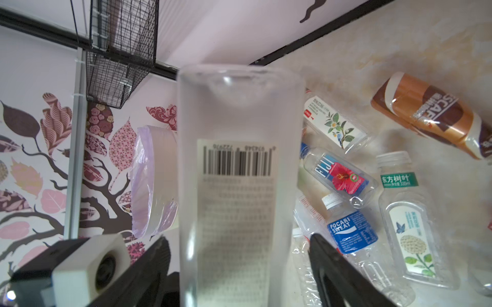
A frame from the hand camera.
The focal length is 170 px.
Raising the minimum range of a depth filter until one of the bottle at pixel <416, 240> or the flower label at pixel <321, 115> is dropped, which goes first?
the bottle
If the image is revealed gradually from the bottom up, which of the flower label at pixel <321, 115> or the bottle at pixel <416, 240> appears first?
the bottle
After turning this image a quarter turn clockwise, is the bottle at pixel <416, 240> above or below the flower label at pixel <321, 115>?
below
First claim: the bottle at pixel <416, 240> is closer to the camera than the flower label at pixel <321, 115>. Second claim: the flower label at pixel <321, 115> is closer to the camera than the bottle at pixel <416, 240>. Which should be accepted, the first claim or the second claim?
the first claim
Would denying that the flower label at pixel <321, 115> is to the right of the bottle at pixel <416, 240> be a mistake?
no
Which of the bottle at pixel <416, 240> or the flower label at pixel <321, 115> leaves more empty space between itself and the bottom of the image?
the flower label
